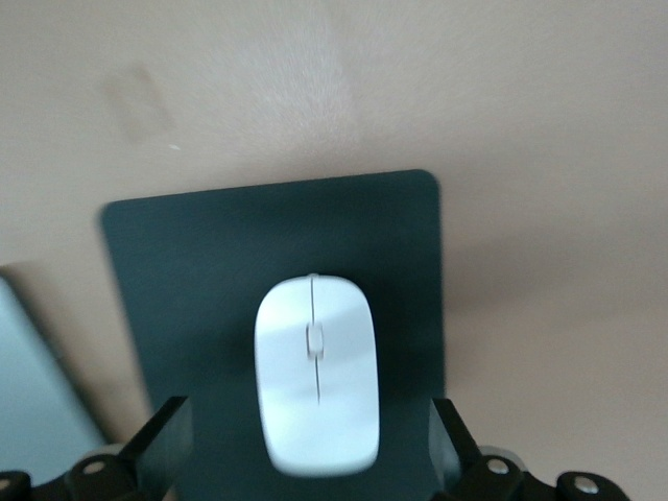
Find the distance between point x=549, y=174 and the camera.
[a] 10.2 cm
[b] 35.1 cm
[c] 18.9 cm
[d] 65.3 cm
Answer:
[c] 18.9 cm
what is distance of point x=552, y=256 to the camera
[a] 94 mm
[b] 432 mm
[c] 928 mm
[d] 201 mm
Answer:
[d] 201 mm
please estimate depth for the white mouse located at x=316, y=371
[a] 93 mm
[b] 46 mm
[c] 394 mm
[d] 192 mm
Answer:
[d] 192 mm
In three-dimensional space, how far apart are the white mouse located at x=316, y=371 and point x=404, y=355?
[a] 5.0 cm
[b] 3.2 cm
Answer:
[a] 5.0 cm
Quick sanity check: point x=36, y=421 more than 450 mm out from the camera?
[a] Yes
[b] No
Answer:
[b] No
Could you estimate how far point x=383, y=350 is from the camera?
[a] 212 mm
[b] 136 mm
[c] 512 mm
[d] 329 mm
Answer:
[a] 212 mm
